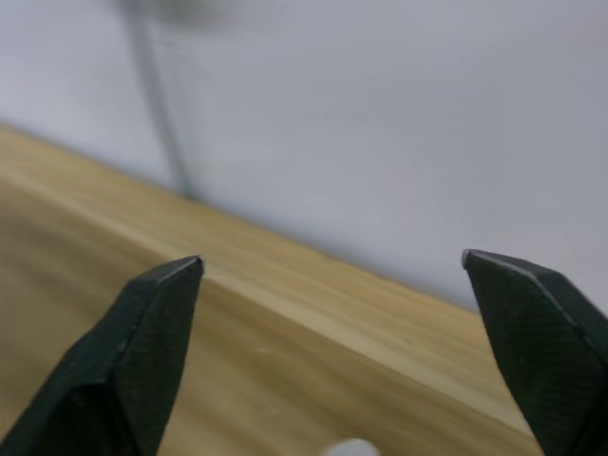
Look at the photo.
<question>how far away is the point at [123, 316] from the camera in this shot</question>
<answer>Approximately 6.6 centimetres</answer>
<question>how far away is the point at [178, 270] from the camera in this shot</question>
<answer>Approximately 8.6 centimetres</answer>
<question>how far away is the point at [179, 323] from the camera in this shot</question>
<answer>Approximately 8.1 centimetres</answer>
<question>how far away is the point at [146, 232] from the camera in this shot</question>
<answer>Approximately 30.0 centimetres</answer>
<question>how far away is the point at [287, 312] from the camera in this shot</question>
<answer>Approximately 23.6 centimetres</answer>
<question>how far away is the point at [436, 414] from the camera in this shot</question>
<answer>Approximately 18.1 centimetres</answer>
